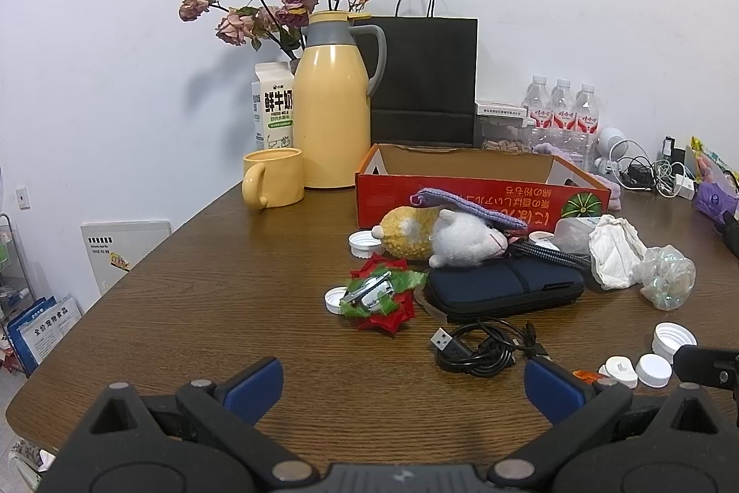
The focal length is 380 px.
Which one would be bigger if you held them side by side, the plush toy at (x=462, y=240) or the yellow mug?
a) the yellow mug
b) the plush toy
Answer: a)
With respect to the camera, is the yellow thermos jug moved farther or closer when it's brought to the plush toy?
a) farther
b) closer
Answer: b)
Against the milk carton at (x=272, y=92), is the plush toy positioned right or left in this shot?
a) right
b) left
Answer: a)
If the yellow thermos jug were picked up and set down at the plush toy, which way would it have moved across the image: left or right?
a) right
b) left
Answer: a)
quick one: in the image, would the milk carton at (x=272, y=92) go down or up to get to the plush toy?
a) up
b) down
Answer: b)
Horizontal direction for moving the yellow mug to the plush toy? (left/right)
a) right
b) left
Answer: a)
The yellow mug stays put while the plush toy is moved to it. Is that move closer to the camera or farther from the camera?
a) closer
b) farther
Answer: b)
